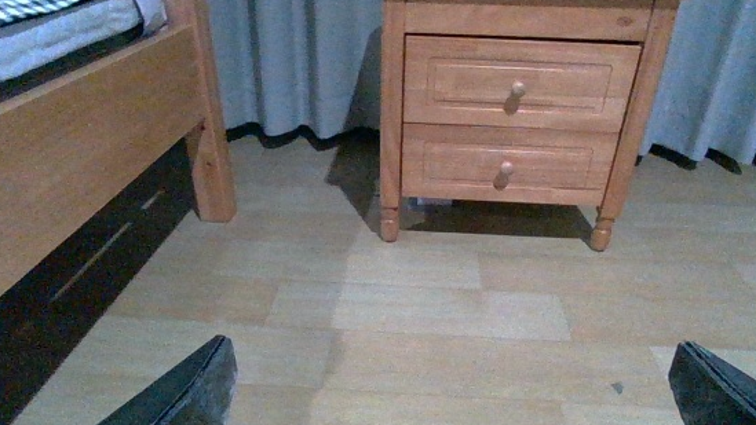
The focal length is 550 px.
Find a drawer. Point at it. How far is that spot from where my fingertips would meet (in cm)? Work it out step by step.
Where the fingertips would meet: pixel (449, 361), depth ≈ 10.2 cm
Drawer: pixel (559, 85), depth ≈ 88.7 cm
Forward = object depth − fingertip depth = 88.7 − 10.2 = 78.5 cm
Right of the fingertips ≈ 24.7 cm
Down from the fingertips ≈ -28.1 cm
Straight-line distance = √(forward² + right² + down²) = √(78.5² + 24.7² + (-28.1)²) = 87.0 cm
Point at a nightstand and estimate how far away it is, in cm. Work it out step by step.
Pixel: (522, 58)
Edge pixels: (381, 95), (651, 105)
Span in the image = √((651 − 381)² + (105 − 95)²) = 270 px
Physical span ≈ 43.8 cm
Distance from the camera = focal length × physical span ÷ span in the image = 550 × 43.8 ÷ 270 = 89.2 cm
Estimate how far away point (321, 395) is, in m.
0.742
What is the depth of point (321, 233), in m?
1.113
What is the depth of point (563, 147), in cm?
94.0
